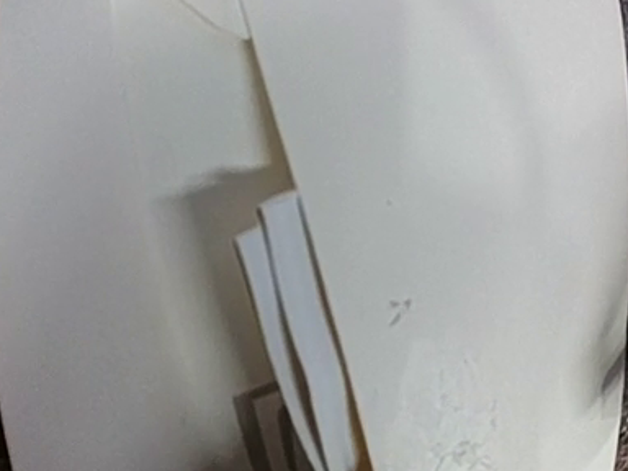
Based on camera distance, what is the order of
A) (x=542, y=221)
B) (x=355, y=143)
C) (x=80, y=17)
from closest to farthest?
(x=80, y=17), (x=355, y=143), (x=542, y=221)

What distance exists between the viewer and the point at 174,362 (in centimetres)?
7.8

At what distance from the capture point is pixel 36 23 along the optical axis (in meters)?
0.06

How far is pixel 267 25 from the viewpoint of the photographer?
7.6cm

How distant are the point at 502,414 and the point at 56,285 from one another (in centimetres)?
9.0

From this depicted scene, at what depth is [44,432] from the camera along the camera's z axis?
7.1cm

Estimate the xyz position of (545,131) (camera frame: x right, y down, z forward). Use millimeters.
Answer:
(46, -21, 104)

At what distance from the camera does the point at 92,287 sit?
0.235 ft

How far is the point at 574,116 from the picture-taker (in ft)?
0.35

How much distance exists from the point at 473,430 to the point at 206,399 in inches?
2.25

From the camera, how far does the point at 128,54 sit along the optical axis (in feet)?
0.23

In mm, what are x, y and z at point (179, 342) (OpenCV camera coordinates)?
(-19, 15, 78)

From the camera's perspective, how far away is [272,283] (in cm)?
8.3

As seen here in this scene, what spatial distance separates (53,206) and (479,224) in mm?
72

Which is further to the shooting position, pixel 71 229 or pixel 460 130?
pixel 460 130

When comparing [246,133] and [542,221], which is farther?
[542,221]

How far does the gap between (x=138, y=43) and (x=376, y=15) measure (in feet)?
0.12

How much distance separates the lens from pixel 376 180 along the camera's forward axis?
8.8cm

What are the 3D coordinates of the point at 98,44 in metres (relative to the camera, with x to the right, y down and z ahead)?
(-0.028, -0.024, 0.067)

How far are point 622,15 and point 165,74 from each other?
10.6cm

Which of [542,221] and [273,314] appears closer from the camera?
[273,314]

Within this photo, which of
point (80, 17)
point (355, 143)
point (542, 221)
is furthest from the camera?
point (542, 221)
